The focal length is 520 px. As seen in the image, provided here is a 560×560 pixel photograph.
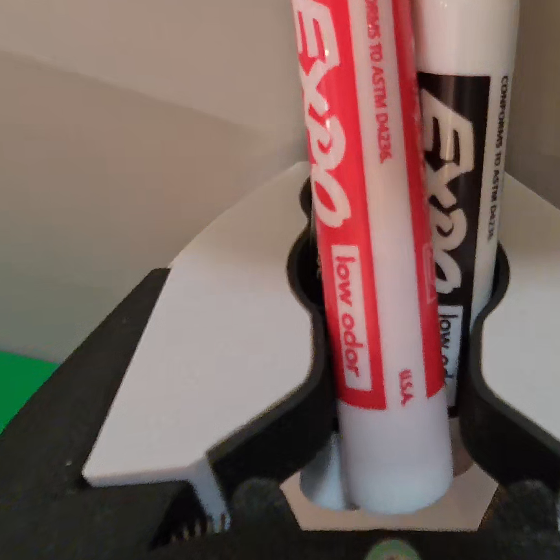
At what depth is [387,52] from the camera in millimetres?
65

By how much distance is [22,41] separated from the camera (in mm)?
145

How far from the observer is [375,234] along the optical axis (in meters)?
0.073

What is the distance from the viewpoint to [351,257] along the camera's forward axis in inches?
2.96

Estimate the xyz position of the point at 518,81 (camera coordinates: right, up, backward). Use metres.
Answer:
(0.063, 0.052, -0.122)

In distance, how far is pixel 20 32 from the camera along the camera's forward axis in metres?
0.145

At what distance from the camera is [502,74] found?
0.070 meters

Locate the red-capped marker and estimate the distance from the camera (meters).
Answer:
(359,81), 0.066 meters

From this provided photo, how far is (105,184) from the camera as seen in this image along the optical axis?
0.158 meters

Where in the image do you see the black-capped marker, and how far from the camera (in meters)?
(473,27), 0.067 meters

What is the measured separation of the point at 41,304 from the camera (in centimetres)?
17.9

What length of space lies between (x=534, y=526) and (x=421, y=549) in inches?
0.53

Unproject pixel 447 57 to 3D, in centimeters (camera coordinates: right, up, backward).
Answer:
(2.4, 3.3, -7.0)
